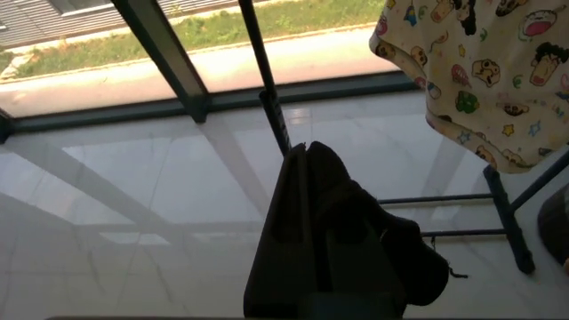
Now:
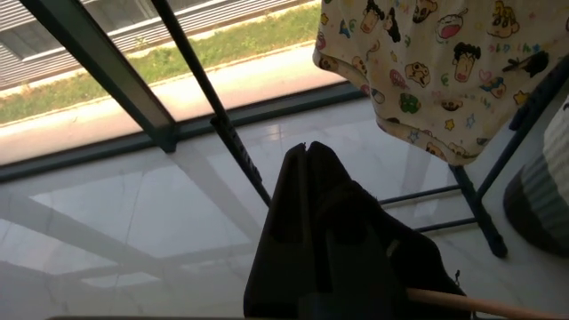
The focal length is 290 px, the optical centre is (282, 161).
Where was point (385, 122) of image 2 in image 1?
[435, 118]
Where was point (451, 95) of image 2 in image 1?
[518, 99]
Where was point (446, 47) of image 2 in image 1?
[528, 46]
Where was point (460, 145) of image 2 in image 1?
[516, 153]
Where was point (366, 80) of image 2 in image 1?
[423, 72]
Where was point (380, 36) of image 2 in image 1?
[450, 27]
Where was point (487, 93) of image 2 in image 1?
[562, 101]
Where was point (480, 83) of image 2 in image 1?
[559, 89]
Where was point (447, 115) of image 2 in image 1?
[508, 119]
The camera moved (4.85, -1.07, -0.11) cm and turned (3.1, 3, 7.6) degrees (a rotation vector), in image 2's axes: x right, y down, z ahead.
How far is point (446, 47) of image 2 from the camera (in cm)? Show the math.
In image 1: (528, 46)
Lens distortion: small
Without the rotation = (528, 46) rotated by (-3.1, -3, -7.6) degrees = (483, 39)
Shift in x = 483 - 446 = 37 px
Pixels from centre = 483 - 282 = 201 px
Depth = (focal length * move right - pixels from centre * move ahead) / shift = (290 * 4.85 - 201 * (-0.11)) / 37 = (1406.5 - (-22.11)) / 37 = 1428.61 / 37 = 38.6 cm
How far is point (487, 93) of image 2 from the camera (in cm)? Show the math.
In image 1: (562, 101)
Lens distortion: small
Without the rotation = (562, 101) rotated by (-3.1, -3, -7.6) degrees = (522, 86)
Shift in x = 522 - 487 = 35 px
Pixels from centre = 522 - 282 = 240 px
Depth = (focal length * move right - pixels from centre * move ahead) / shift = (290 * 4.85 - 240 * (-0.11)) / 35 = (1406.5 - (-26.4)) / 35 = 1432.9 / 35 = 40.9 cm
